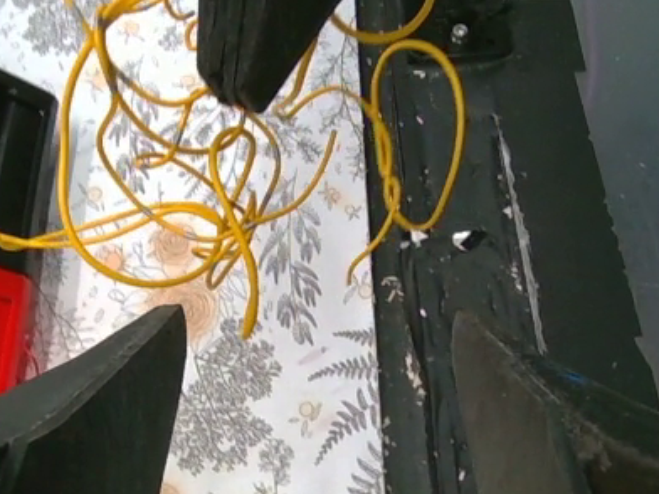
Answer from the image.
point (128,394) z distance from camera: 0.108 m
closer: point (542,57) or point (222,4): point (222,4)
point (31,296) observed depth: 0.357 m
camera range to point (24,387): 0.095 m
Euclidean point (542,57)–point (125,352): 0.395 m
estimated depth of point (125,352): 0.111 m
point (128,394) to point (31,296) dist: 0.282 m
